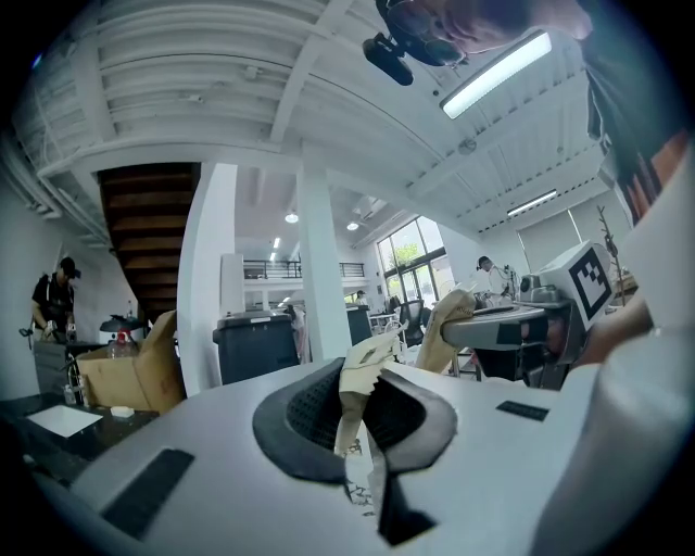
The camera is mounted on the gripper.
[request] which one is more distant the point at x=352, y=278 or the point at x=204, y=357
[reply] The point at x=352, y=278
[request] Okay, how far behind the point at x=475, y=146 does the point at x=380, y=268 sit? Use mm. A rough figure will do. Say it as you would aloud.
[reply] Five thousand seven hundred thirty-seven millimetres
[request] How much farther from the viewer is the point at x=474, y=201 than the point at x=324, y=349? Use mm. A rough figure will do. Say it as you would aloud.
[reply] One thousand seven hundred ten millimetres
